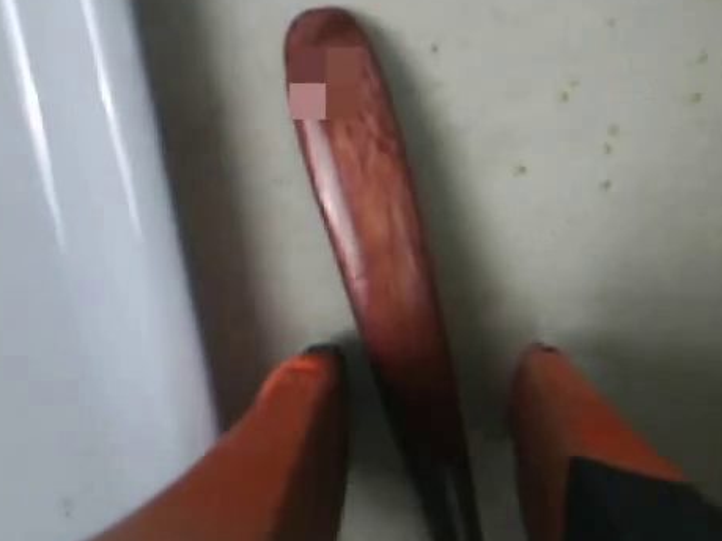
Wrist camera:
What's the spacing between the jaw tips and the handle at column 361, row 167 (cm)? Roughly is fine. -> 4 centimeters
